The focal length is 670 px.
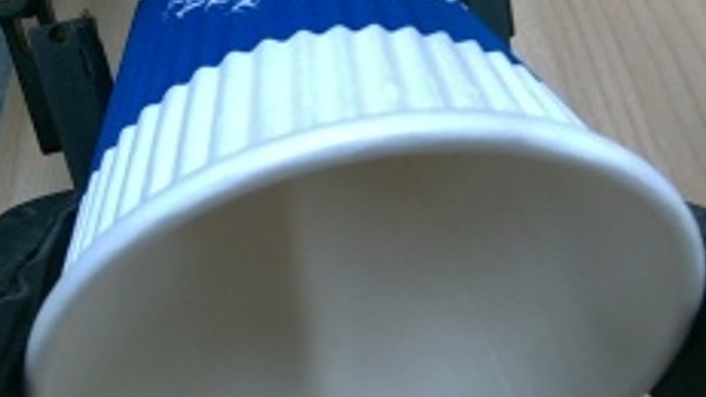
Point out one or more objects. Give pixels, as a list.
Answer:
- cup (368,322)

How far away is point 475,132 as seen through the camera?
5.2 centimetres

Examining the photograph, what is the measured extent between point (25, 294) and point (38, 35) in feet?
0.189

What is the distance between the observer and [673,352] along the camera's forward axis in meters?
0.080

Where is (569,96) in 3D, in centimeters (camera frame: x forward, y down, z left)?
(21.1, -3.2, -6.7)

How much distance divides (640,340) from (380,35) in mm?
46

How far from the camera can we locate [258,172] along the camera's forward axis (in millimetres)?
48

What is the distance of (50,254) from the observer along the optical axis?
0.072 m

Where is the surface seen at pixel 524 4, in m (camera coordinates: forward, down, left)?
(0.233, -0.067, -0.058)

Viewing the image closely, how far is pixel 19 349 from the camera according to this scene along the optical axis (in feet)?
0.215

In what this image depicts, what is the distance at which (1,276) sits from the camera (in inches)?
2.55

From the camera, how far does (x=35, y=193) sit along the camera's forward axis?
194 mm

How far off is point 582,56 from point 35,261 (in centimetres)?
19.3

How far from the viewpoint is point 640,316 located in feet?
0.255
